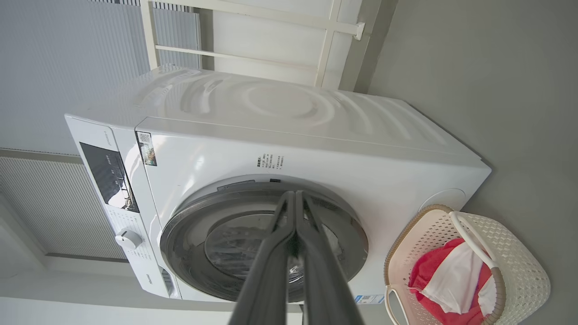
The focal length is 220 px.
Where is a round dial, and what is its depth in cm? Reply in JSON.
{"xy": [127, 238], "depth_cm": 50.7}
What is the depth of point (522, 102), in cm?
39.7
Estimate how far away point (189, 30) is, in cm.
104.3
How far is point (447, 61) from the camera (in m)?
0.597
